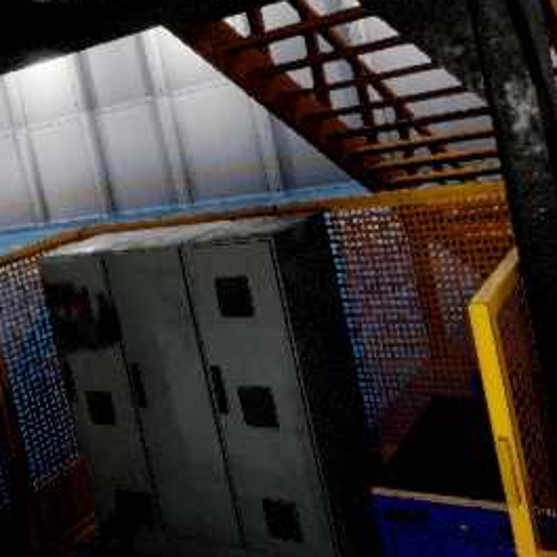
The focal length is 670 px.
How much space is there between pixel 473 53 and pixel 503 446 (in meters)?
1.22

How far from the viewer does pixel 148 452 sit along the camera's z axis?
510 centimetres

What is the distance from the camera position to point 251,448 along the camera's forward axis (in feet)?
14.8

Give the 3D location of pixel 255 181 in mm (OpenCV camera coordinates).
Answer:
(-757, -3374, 22478)

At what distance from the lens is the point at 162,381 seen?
188 inches

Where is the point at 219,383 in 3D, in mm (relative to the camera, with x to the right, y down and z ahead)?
(-348, 586, 4451)

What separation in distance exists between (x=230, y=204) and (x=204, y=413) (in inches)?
714

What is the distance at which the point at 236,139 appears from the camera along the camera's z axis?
2233 cm

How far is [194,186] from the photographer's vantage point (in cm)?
2399

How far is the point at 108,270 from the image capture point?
4731 millimetres

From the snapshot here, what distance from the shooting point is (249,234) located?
413cm

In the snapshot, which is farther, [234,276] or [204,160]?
[204,160]

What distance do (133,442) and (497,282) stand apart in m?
3.59

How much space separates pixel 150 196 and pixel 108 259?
21140 millimetres

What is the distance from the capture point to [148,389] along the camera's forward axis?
487 centimetres

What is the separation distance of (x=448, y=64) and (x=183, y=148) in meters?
22.2

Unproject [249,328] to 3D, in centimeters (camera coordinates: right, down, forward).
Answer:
(-16, 25, 421)

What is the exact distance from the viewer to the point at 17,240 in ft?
84.1

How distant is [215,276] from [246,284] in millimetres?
241
